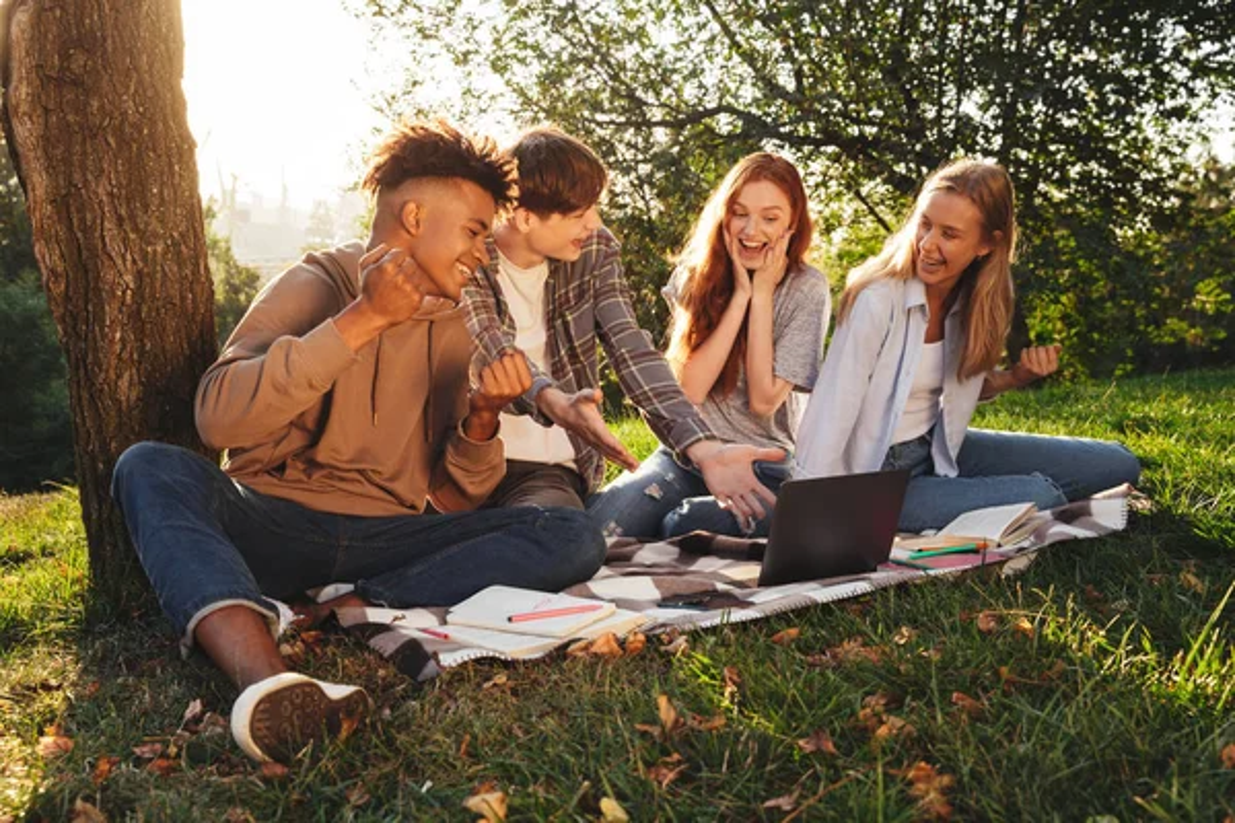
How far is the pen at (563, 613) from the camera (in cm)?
292.7
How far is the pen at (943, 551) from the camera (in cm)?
355.7
